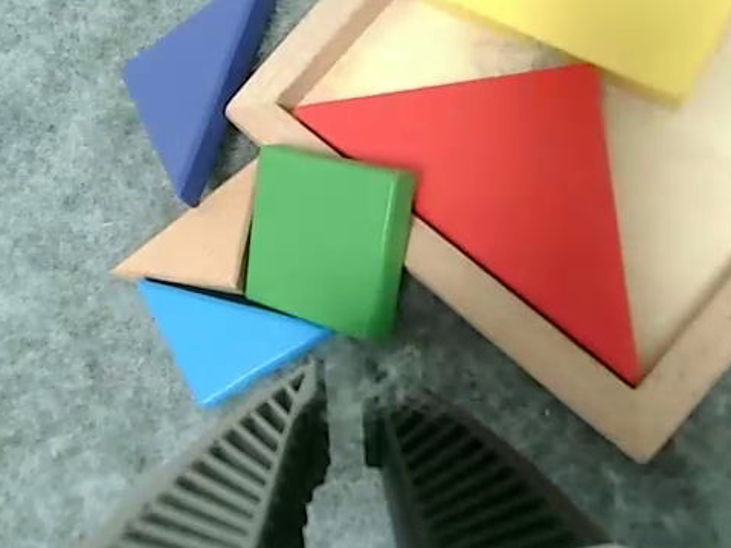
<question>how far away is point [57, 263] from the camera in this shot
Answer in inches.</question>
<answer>About 7.4 in</answer>
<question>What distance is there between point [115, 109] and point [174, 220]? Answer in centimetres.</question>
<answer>About 4.0 cm</answer>
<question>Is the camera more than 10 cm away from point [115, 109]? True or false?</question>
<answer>True</answer>
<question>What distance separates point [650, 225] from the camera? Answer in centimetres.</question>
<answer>About 14.1 cm</answer>
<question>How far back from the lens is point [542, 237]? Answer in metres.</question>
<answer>About 0.142 m</answer>
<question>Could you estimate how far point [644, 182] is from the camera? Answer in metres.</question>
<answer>About 0.145 m</answer>
